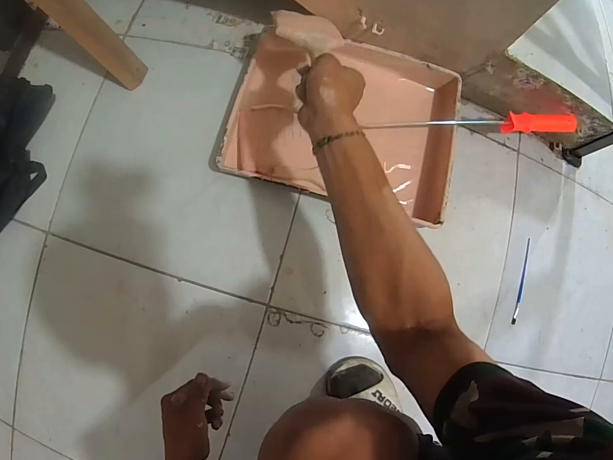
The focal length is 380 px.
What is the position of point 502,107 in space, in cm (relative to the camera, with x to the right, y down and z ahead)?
(39.4, -23.6, 65.0)

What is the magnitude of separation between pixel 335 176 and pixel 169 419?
1.069 feet

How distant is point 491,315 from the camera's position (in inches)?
24.68

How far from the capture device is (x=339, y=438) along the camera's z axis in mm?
223

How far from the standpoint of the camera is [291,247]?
59.6 centimetres

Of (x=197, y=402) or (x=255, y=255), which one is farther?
(x=255, y=255)

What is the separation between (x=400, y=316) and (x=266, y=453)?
6.38 inches

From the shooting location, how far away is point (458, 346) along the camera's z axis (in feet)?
0.88

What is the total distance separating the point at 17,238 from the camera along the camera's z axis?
1.769 feet

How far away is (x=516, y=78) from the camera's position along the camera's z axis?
531 millimetres

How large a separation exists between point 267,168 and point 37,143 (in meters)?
0.44

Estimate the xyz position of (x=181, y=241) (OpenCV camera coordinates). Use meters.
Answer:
(-0.197, 0.019, 0.579)

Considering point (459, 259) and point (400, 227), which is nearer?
point (400, 227)

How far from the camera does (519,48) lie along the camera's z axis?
1.590 feet

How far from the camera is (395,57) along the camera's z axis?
0.59m

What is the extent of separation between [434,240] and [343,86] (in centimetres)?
35.4

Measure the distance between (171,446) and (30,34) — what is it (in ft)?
2.65

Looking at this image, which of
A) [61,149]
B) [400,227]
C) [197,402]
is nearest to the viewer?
[400,227]

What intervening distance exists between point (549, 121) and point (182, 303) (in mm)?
703

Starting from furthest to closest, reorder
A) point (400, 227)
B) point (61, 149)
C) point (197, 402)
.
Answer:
point (61, 149), point (197, 402), point (400, 227)

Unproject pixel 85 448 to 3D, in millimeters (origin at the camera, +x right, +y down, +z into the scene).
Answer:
(-381, 396, 508)

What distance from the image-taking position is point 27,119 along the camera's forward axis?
1.618 ft

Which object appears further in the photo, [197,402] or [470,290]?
[470,290]
